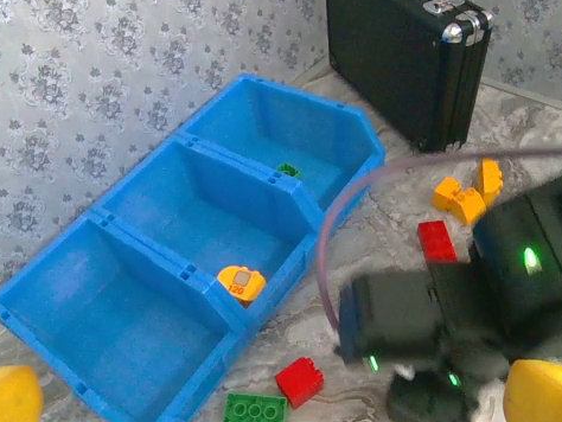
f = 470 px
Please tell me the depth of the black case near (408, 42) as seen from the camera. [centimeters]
57.8 cm
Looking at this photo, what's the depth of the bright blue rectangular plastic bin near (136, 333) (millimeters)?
574 mm
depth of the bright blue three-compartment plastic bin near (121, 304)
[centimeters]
60.3 cm
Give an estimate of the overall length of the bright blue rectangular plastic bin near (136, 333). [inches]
9.6 in
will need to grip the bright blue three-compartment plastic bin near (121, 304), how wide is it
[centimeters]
24.9 cm
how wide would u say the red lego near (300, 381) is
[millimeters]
42 mm
